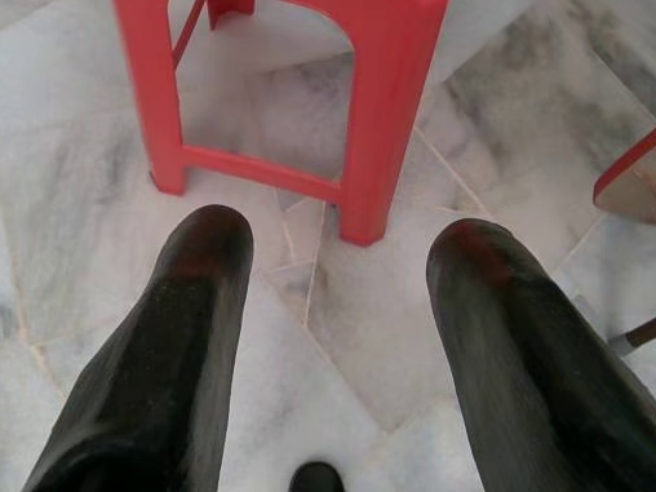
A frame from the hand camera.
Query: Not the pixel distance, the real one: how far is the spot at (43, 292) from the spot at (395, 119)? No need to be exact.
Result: roughly 0.51 m
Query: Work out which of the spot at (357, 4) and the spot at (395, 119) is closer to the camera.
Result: The spot at (357, 4) sits closer.
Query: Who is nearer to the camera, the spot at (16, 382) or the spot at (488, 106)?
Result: The spot at (16, 382) is in front.
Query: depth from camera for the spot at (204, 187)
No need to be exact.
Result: I'd say 0.75 m.
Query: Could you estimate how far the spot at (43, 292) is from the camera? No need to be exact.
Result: That's 0.68 m.
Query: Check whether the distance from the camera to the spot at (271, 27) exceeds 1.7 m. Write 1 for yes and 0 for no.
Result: 0
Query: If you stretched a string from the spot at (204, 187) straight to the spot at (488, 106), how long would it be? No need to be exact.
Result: Somewhere around 0.46 m.
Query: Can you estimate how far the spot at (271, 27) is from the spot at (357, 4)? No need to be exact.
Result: They're about 0.54 m apart.
